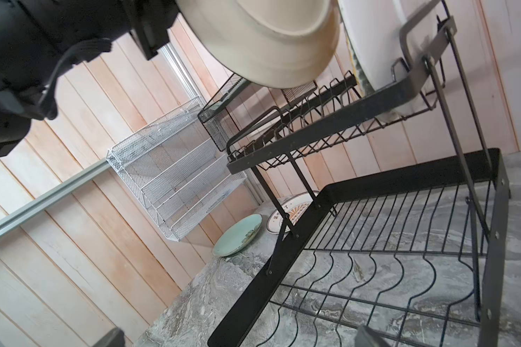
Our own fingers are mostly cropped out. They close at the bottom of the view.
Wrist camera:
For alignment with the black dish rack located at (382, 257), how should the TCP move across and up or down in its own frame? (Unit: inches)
Right: 9.3 in, down: 6.0 in.
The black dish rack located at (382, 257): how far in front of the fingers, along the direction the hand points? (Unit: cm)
~23.9 cm.
